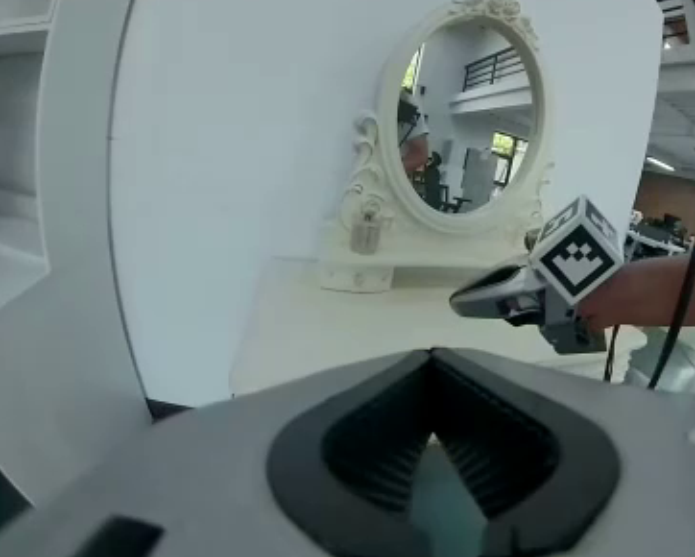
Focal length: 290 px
front-most of the bottle at (365,235), the surface at (672,189) ... the bottle at (365,235)
3D distance between the bottle at (365,235) and the surface at (672,189) ... 653.4 cm
measured depth of the surface at (626,152) ... 80.1 cm
the surface at (392,296) camera distance ... 79.6 cm
nearer to lens (the surface at (198,244) / the surface at (471,333)) ... the surface at (471,333)
